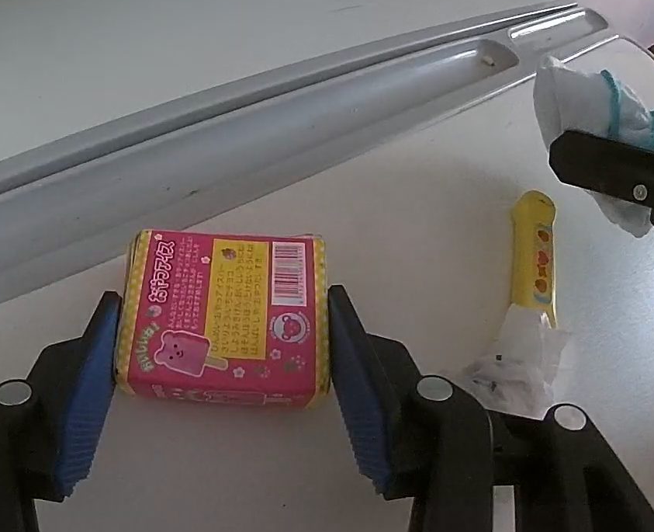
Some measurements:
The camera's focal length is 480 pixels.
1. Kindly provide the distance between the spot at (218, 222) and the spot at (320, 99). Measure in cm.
Best guess: 8.0 centimeters.
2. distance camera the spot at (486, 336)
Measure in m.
That's 0.150 meters.
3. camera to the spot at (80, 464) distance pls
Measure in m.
Maybe 0.071 meters.
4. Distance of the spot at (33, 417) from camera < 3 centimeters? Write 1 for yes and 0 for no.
0
